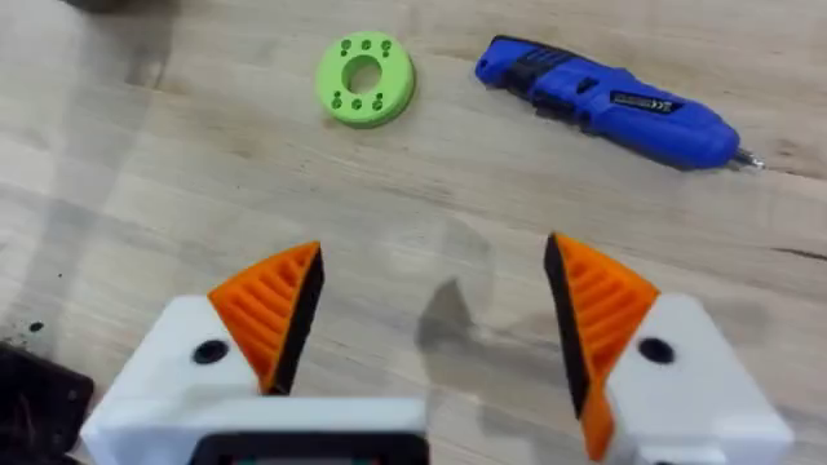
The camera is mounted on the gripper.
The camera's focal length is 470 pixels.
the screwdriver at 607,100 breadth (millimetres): 51
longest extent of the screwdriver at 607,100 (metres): 0.23
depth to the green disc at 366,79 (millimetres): 444
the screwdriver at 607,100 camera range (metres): 0.36
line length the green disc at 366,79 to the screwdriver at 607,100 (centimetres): 22
